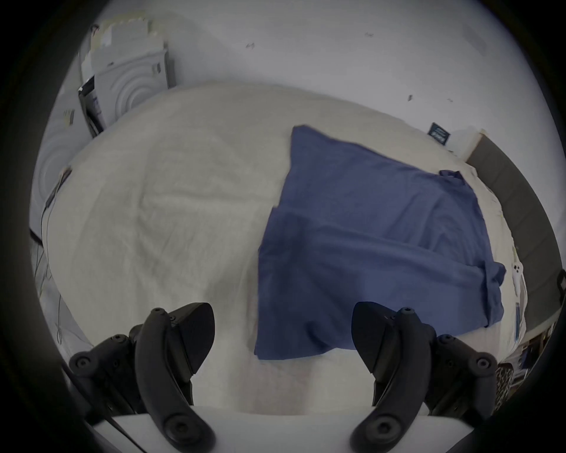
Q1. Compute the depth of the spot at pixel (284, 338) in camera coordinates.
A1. Along the camera's viewing axis, the spot at pixel (284, 338) is 12.2 cm out.

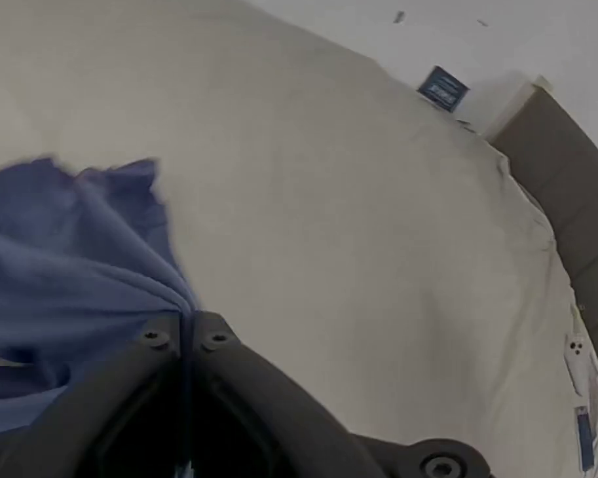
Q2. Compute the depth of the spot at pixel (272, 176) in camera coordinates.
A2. Along the camera's viewing axis, the spot at pixel (272, 176) is 46.3 cm out.

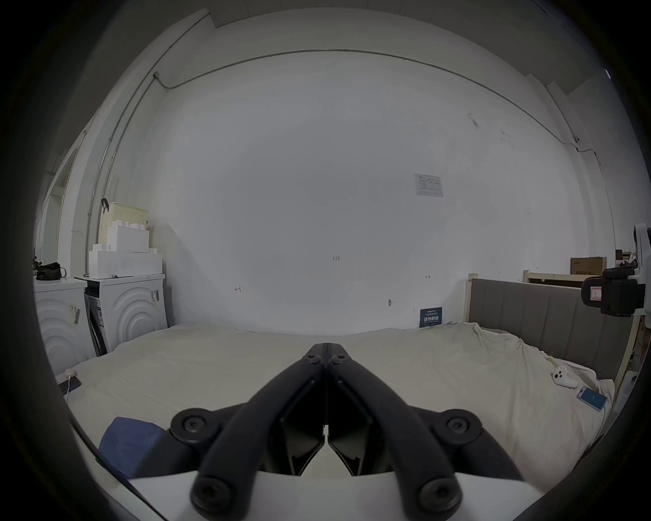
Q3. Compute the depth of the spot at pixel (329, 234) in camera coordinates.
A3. Along the camera's viewing axis, the spot at pixel (329, 234) is 116.3 cm out.

